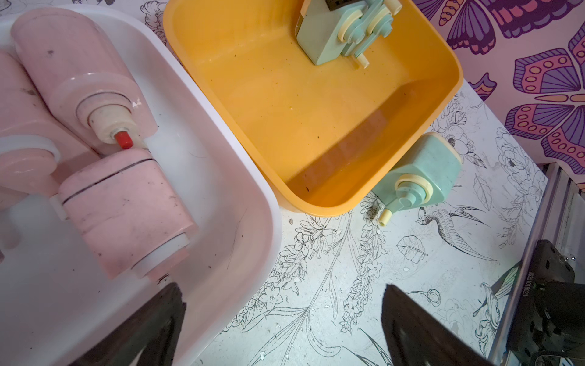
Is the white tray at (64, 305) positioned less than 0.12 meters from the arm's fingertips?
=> No.
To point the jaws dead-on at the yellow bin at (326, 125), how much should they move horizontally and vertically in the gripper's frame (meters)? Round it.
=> Right 0.06 meters / up 0.02 meters.
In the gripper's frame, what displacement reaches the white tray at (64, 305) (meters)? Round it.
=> Left 0.17 meters / down 0.07 meters / forward 0.04 meters.
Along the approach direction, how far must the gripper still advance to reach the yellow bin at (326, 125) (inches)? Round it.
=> 9 inches.
